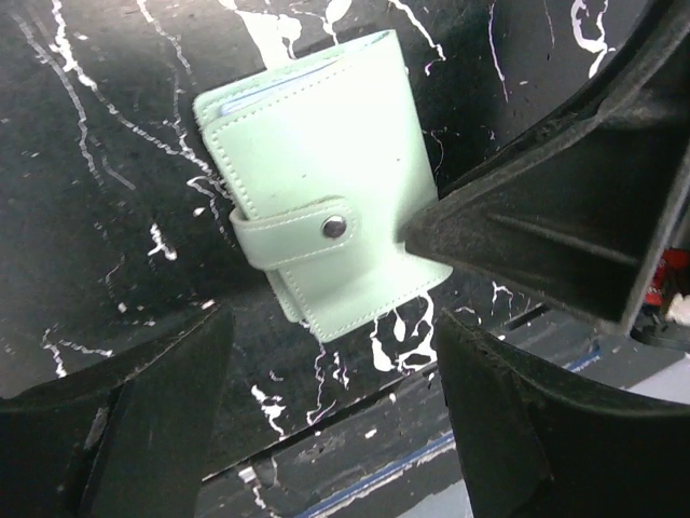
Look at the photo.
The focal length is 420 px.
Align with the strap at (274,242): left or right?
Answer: To reach the strap at (274,242), the hand has to go left.
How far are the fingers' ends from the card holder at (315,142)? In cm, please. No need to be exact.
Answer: The card holder at (315,142) lies roughly 6 centimeters from the fingertips.
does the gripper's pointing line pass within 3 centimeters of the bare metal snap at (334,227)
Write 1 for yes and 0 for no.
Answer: 1
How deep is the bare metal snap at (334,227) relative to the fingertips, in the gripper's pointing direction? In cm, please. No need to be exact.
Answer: Along the tool axis, the bare metal snap at (334,227) sits beyond the tool tip by 3 centimeters.
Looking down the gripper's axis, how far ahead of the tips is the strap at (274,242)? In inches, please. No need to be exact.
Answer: Along the tool axis, the strap at (274,242) sits beyond the tool tip by 1 inch.
